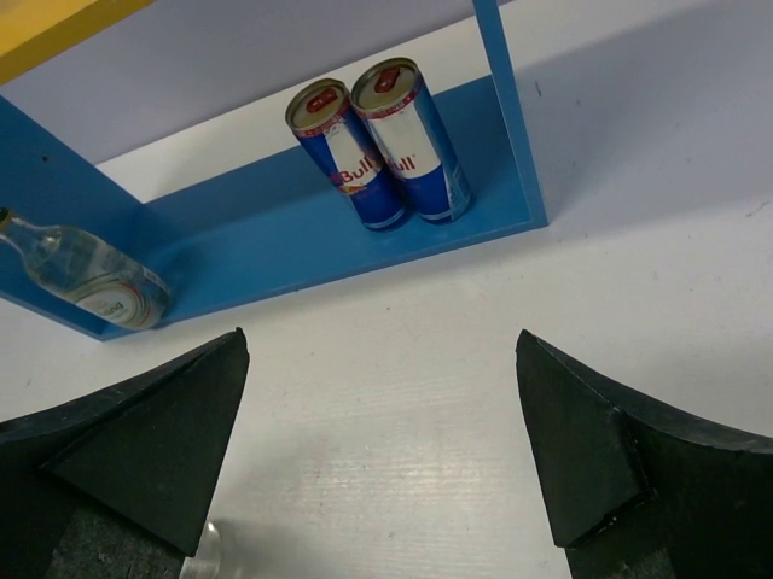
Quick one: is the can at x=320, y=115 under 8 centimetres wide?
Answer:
Yes.
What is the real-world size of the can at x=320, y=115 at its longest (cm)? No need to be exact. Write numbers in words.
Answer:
Thirteen centimetres.
